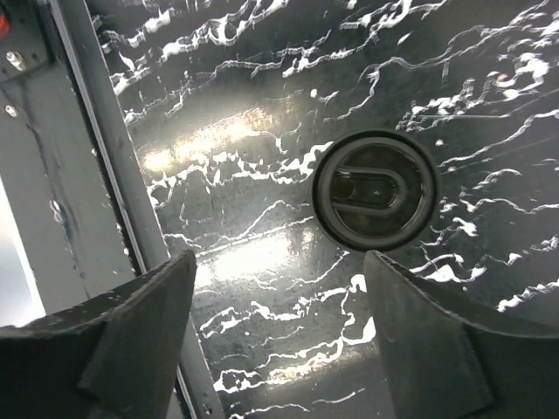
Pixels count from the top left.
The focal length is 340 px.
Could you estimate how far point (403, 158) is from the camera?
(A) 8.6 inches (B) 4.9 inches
(A) 8.6 inches
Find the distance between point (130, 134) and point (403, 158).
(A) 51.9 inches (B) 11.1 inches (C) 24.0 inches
(B) 11.1 inches
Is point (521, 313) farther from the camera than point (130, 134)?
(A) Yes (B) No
(B) No
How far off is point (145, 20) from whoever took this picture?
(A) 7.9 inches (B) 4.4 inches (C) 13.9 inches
(C) 13.9 inches
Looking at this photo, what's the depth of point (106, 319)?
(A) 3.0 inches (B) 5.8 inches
(A) 3.0 inches
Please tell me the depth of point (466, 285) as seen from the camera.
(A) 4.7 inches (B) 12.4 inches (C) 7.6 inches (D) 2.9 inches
(B) 12.4 inches
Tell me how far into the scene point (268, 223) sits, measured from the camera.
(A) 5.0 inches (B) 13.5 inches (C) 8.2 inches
(B) 13.5 inches
